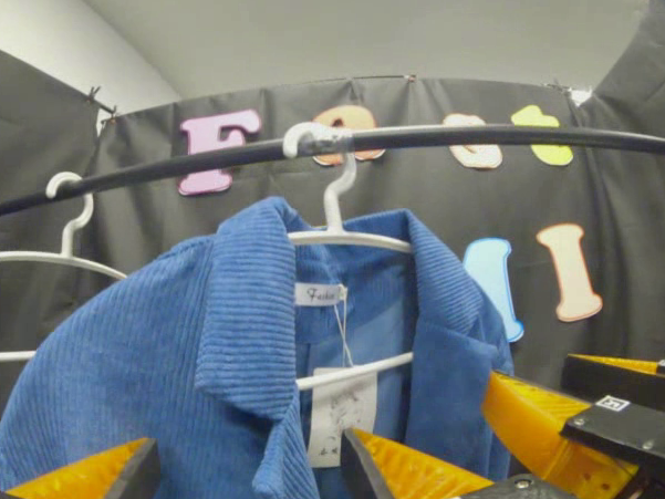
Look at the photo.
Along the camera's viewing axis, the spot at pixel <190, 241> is 17.4 centimetres out.
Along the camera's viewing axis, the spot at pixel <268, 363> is 14.1 centimetres out.
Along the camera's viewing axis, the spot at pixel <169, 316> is 15.6 centimetres out.
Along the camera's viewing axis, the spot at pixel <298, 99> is 110.4 centimetres out.
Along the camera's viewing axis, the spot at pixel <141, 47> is 192.2 centimetres out.
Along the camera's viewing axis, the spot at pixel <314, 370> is 23.6 centimetres out.
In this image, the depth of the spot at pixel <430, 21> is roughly 187.8 centimetres.
